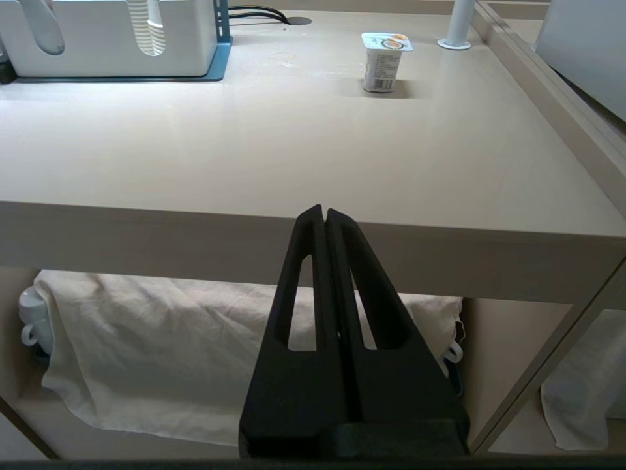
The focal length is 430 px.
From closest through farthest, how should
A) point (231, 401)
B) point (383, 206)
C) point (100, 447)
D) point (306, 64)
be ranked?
point (383, 206), point (306, 64), point (231, 401), point (100, 447)

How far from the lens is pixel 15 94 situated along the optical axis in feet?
1.836

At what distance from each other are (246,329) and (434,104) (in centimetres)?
44.2

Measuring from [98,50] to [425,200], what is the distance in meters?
0.484

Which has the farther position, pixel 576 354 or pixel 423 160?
pixel 576 354

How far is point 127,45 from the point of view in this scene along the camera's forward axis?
0.571m

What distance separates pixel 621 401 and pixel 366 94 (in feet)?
2.152

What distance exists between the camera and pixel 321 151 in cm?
47.2

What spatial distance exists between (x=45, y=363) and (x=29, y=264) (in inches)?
16.87

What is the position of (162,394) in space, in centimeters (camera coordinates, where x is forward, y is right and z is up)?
(74.9, -27.2, -28.7)

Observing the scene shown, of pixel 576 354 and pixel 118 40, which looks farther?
pixel 576 354

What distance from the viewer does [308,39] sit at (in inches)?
30.06

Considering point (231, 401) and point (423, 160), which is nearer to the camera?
point (423, 160)

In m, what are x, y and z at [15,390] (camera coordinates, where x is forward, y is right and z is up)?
(0.733, -0.536, -0.281)

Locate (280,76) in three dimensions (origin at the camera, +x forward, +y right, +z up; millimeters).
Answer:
(629, -49, 232)

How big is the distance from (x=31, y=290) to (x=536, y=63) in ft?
2.849

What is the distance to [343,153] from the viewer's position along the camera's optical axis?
47.3 centimetres

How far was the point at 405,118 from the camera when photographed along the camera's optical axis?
54.1cm

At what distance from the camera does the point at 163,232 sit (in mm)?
403

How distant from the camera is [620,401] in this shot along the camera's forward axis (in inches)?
28.94

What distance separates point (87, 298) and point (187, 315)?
0.580 ft

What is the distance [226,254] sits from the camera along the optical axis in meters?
0.417

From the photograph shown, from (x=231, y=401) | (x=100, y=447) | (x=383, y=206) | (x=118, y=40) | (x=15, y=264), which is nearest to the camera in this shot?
(x=383, y=206)
